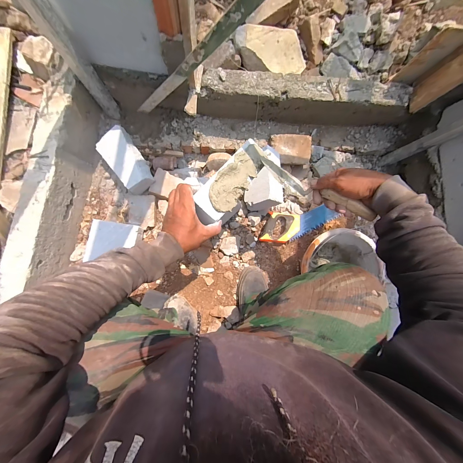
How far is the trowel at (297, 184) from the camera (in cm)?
48.7
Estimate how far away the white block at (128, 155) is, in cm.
70.9
